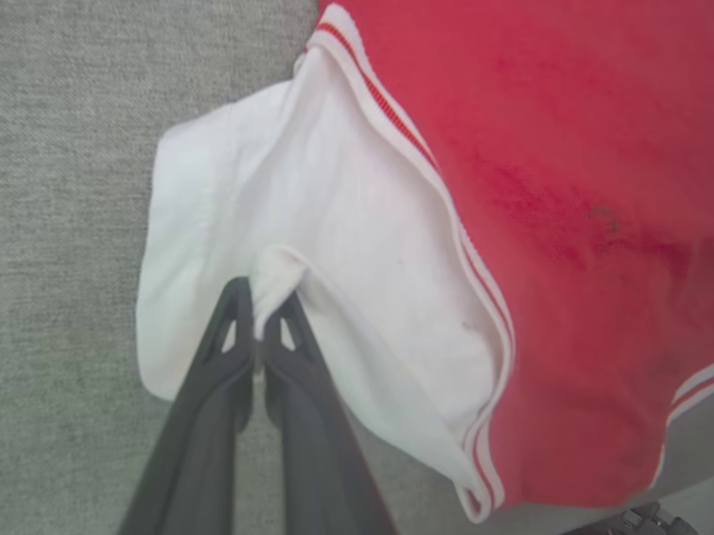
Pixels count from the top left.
distance from camera to the spot at pixel x=680, y=460: 0.229 m.
lens-to-white sleeve @ x=280, y=206 distance: 0.128 m.
est. distance the spot at pixel x=304, y=369 to the white sleeve @ x=280, y=206: 0.062 m.
direct distance the spot at pixel x=512, y=318–the spot at pixel x=635, y=529: 0.465 m.
depth reading for the spot at pixel x=304, y=369: 0.077 m.
dist the spot at pixel x=8, y=47 to the spot at pixel x=680, y=460: 0.302 m.
the spot at pixel x=8, y=47 or the spot at pixel x=541, y=304 farther away: The spot at pixel x=541, y=304.
